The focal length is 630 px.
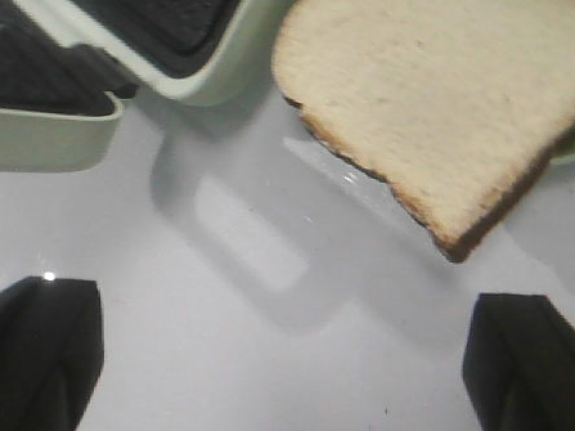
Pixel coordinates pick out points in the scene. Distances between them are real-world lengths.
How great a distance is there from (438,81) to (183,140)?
184 millimetres

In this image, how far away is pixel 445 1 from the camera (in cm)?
26.7

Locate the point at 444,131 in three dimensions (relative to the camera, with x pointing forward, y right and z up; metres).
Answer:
(0.245, 0.061, 0.033)

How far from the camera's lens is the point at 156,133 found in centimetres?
40.4

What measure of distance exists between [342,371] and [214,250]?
0.106 m

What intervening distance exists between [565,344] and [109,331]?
35.8 cm

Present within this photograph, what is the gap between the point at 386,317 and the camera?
0.960 ft

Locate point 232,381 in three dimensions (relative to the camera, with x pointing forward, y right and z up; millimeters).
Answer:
(347, -30, -90)

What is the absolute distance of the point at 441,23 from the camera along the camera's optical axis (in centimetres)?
26.4

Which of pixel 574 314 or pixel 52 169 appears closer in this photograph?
pixel 574 314

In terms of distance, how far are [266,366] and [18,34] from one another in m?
0.219

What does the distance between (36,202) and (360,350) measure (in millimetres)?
300

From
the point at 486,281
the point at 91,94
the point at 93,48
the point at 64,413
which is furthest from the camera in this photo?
the point at 93,48

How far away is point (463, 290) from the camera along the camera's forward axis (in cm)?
27.1

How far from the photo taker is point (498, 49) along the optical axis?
24.8 centimetres

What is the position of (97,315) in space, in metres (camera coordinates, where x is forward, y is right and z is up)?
(0.105, -0.031, -0.016)

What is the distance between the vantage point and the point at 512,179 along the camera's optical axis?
0.223m

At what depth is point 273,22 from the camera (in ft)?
1.005

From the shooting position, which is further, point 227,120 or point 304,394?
point 227,120

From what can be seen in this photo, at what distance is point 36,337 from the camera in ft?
0.299

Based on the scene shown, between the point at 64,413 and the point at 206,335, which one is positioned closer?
the point at 64,413

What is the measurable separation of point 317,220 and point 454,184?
0.102 metres

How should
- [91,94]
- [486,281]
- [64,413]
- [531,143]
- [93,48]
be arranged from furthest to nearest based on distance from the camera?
[93,48] > [91,94] > [486,281] > [531,143] > [64,413]
